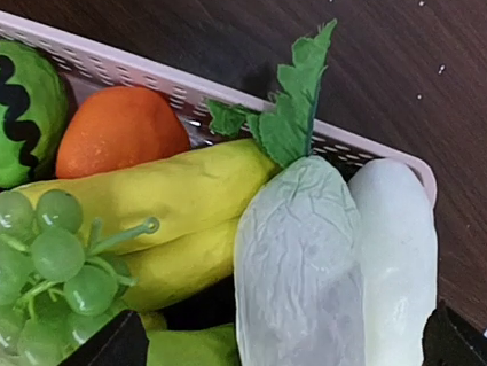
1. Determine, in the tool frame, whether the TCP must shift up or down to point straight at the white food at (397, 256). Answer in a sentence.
For pointing at the white food at (397, 256), the required vertical shift in the gripper's own frame is down.
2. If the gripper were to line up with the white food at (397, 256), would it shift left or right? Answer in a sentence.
Relative to my fingers, the white food at (397, 256) is on my right.
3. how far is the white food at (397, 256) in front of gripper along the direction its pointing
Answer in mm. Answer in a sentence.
The axial distance from the jaws to the white food at (397, 256) is 58 mm.
